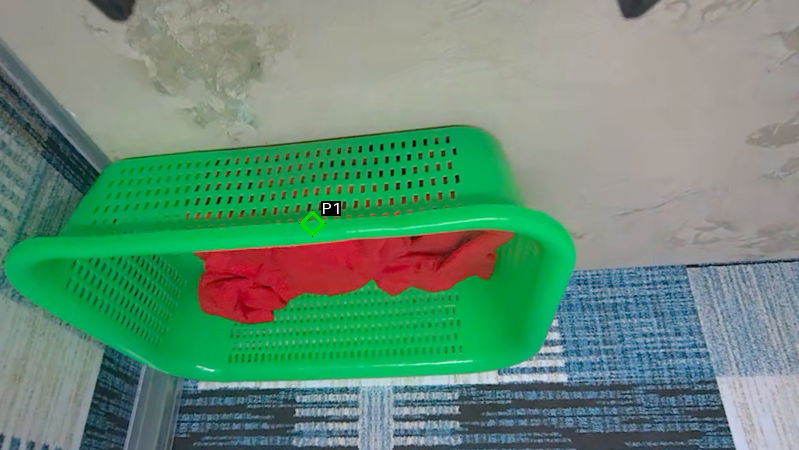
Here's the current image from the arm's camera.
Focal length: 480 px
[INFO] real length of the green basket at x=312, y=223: 35.9 cm
